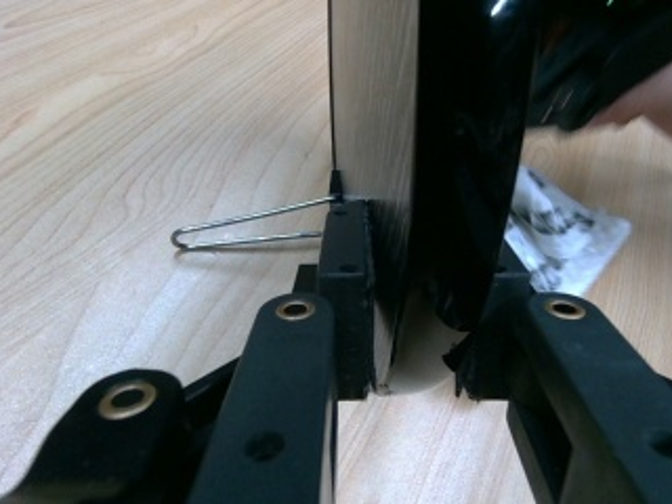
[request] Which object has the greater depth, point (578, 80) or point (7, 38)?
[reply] Point (7, 38)
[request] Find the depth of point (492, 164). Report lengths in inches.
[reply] 2.4 inches
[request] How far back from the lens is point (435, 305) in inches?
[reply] 3.0 inches
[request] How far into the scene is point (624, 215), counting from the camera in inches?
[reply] 10.9 inches
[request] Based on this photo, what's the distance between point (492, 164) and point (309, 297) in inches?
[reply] 1.5 inches
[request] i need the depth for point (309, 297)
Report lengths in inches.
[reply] 3.2 inches
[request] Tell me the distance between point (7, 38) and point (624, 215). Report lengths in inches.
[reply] 14.8 inches
